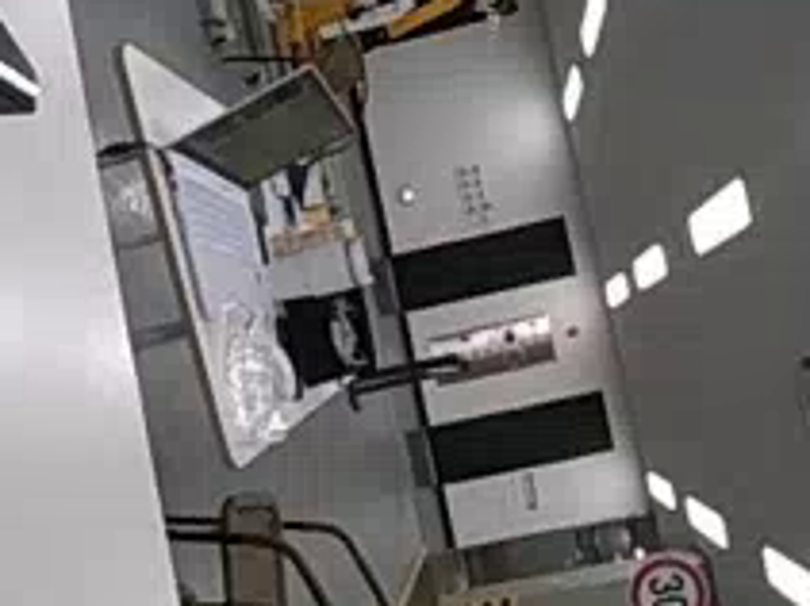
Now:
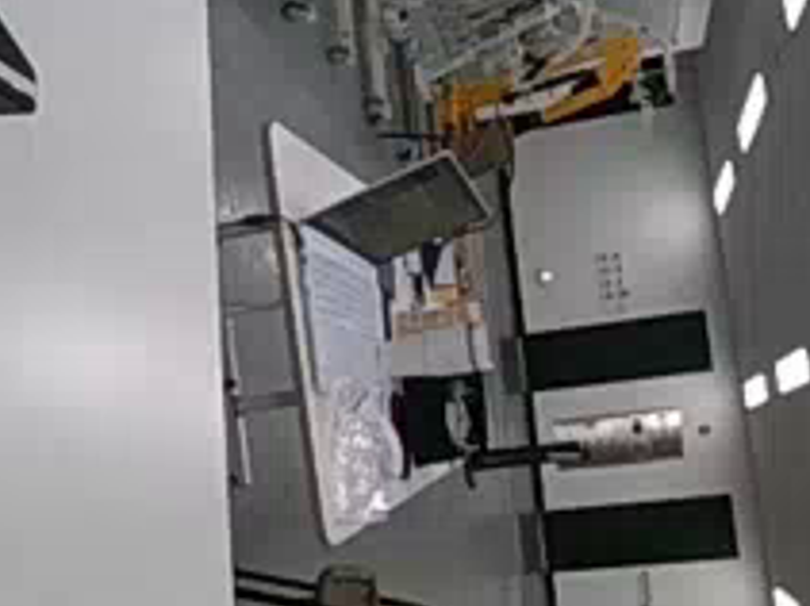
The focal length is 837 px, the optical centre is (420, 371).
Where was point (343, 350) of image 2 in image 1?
[225, 275]
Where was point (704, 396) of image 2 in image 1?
[570, 300]
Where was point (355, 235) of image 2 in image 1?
[222, 159]
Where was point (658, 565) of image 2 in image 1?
[541, 466]
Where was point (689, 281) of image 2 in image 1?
[546, 190]
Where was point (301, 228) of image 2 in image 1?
[168, 154]
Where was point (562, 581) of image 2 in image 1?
[452, 492]
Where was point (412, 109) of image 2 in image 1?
[255, 29]
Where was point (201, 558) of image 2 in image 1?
[126, 476]
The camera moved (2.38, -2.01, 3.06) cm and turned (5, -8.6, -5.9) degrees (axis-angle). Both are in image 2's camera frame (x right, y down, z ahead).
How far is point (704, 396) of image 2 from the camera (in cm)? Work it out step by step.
Same point in image 1: (570, 300)
Lens distortion: small
Without the rotation = (570, 300) rotated by (-5, 8.6, 5.9) degrees = (707, 395)
Parallax in x = 707 − 704 = 3 px, too small to triangulate
Depth by eye ≈ 893.9 cm
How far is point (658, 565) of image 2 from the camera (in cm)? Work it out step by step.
Same point in image 1: (541, 466)
Lens distortion: small
Without the rotation = (541, 466) rotated by (-5, 8.6, 5.9) degrees = (661, 565)
Parallax in x = 661 − 658 = 3 px, too small to triangulate
Depth by eye ≈ 922.0 cm
